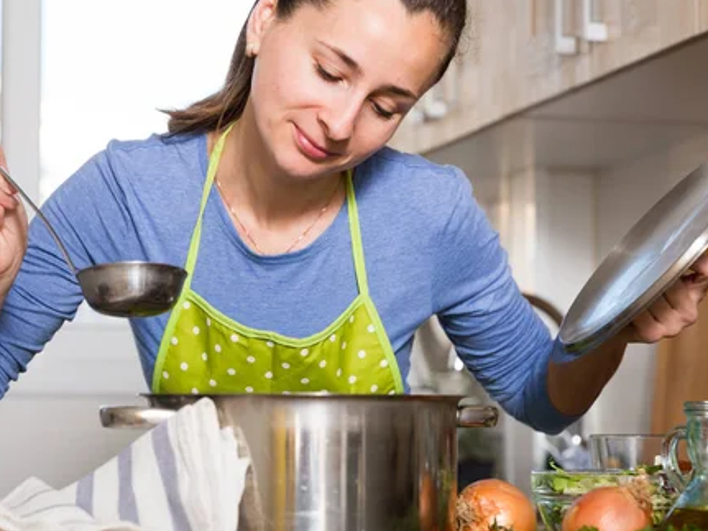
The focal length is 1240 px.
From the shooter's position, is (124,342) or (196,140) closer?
(196,140)

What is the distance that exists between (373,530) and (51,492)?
25 centimetres

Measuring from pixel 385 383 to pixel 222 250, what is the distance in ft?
0.82

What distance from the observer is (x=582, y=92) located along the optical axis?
7.33 ft

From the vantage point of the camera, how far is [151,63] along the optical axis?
302 cm

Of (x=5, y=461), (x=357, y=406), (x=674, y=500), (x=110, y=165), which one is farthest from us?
(x=5, y=461)

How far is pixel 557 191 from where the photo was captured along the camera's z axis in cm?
304

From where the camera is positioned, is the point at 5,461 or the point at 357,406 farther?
the point at 5,461

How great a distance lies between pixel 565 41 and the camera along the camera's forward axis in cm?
219

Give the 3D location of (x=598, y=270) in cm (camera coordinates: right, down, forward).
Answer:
(25, 0, 126)

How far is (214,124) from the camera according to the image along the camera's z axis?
154 cm

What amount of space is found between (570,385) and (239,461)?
65cm

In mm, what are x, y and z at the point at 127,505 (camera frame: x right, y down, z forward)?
(-170, 180, 927)

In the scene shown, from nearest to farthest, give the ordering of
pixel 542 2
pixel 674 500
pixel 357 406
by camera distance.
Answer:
pixel 357 406
pixel 674 500
pixel 542 2

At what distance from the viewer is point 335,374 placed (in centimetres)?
146

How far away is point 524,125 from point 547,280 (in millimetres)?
580

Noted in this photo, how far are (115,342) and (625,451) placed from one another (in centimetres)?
191

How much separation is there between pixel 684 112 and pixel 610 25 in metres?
0.43

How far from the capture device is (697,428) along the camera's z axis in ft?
3.43

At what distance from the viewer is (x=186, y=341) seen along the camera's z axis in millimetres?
1445

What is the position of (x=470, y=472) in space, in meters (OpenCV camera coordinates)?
(0.27, 0.47, 2.86)

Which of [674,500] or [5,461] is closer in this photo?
[674,500]

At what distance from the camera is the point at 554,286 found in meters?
3.03
